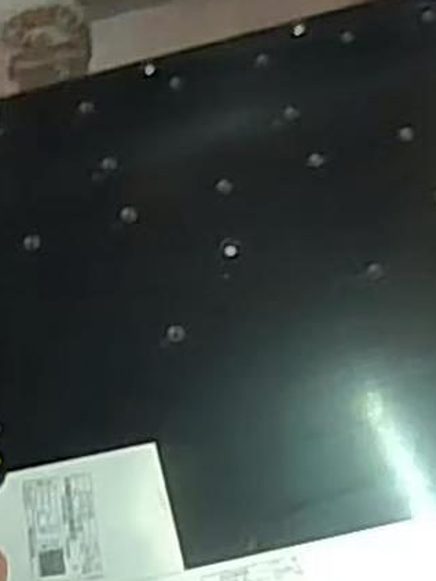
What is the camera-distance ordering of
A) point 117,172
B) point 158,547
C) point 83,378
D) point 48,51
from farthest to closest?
point 48,51, point 117,172, point 83,378, point 158,547

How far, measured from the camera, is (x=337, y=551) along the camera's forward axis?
523 mm

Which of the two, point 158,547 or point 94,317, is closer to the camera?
point 158,547

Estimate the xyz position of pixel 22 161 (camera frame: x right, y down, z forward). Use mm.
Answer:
(-141, -93, 653)

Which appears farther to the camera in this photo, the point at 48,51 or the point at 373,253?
the point at 48,51

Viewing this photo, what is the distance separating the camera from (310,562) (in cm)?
51.9

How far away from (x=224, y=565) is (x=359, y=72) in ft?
1.27

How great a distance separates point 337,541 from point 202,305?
0.584 feet

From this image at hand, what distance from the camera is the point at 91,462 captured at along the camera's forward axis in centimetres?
53.3

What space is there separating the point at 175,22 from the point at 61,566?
771mm

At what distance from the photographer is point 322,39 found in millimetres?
728

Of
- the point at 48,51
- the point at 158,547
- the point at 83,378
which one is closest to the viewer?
the point at 158,547

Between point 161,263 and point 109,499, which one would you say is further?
point 161,263

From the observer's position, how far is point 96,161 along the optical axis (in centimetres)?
65.7

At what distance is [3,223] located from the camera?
630 mm

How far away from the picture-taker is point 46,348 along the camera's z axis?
0.60 m

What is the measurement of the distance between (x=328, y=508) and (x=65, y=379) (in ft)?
0.60

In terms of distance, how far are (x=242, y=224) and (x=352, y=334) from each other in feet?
0.35

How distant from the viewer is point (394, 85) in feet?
2.33

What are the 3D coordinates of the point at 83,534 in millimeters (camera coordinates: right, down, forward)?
(-76, 138, 516)

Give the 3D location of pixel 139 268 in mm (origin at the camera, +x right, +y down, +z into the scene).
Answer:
(-54, -15, 628)

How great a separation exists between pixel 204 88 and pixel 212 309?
7.16 inches

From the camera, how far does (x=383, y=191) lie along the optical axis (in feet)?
2.17
